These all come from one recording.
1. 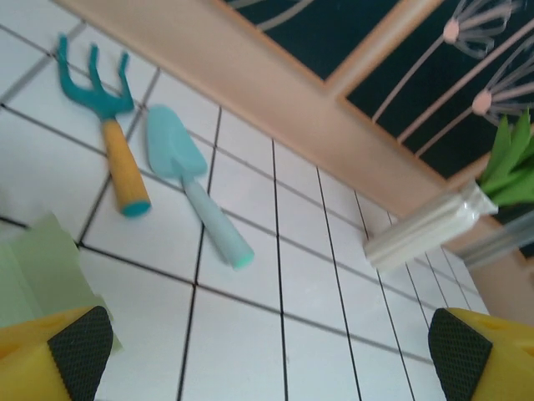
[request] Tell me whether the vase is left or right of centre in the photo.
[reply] right
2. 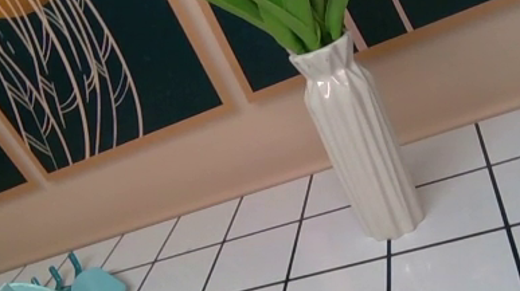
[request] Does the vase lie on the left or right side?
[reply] right
